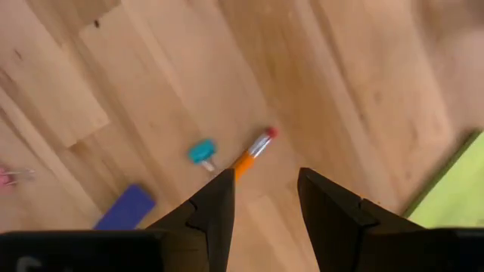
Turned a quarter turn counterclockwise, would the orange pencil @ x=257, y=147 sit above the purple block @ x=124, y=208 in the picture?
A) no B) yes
B
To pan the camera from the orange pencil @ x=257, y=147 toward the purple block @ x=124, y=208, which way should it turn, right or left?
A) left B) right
A
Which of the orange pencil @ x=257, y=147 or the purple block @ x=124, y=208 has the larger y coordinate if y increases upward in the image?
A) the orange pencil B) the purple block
A
